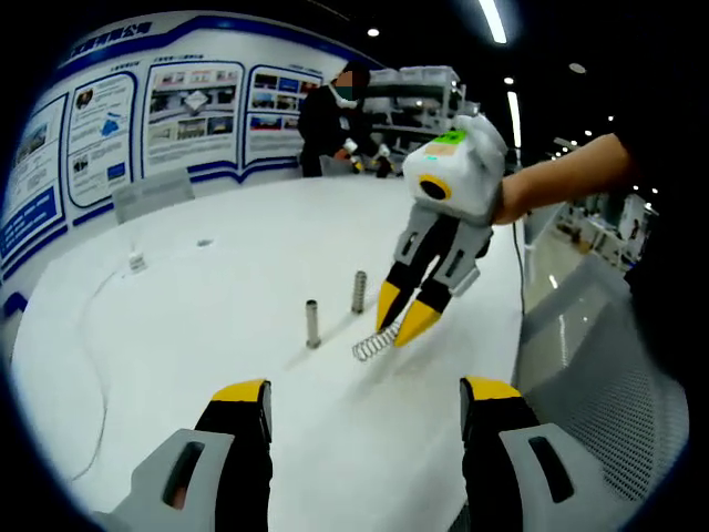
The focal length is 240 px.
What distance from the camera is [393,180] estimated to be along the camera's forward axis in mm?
1532

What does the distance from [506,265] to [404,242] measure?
410mm

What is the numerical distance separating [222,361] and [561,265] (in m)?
3.539

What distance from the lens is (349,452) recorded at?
0.487 ft

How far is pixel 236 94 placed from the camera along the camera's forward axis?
1460 millimetres

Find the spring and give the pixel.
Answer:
(372, 344)

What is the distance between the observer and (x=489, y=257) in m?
0.514

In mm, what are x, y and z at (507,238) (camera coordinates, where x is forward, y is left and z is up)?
(683, -498, 113)

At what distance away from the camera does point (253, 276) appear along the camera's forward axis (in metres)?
0.354

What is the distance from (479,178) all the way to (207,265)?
1.418 feet

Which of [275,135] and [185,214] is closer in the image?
[185,214]

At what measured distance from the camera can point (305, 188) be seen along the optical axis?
39.43 inches

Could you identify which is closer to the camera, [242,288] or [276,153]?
[242,288]

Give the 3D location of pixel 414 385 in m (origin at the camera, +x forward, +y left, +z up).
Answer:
(0.214, -0.054, -0.114)

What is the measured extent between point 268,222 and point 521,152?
5318 millimetres

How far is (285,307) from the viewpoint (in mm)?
299

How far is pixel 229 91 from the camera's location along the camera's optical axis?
1.392m

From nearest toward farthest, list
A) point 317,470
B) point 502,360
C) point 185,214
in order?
point 317,470, point 502,360, point 185,214
